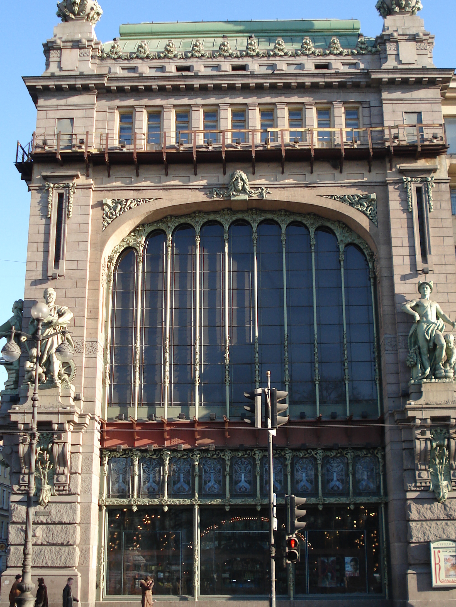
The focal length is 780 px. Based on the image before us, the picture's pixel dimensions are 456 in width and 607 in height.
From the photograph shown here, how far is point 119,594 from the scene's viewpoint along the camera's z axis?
30.4 meters

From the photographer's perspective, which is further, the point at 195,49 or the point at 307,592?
the point at 195,49

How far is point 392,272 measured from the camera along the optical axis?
3254cm

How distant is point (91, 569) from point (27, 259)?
515 inches

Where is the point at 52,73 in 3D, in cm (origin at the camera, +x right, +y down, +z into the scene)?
(-791, -1036, 3541)

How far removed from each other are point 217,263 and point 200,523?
1111cm

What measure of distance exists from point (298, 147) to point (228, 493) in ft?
49.9

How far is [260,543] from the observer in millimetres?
31043

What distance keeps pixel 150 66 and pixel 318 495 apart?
2081 cm

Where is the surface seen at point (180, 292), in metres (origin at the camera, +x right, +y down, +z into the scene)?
(-2.07, -0.47, 34.03)

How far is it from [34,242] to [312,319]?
12357 millimetres

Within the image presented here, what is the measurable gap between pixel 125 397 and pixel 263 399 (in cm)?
1043

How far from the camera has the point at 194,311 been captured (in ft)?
110

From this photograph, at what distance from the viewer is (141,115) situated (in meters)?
35.6

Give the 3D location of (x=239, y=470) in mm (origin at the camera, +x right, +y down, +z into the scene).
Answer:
(493, 6868, 31833)

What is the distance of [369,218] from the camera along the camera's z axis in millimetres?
33618

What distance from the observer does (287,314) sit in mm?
33434

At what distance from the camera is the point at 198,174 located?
3465 centimetres

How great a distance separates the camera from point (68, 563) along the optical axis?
2920 cm

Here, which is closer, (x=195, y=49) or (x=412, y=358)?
(x=412, y=358)
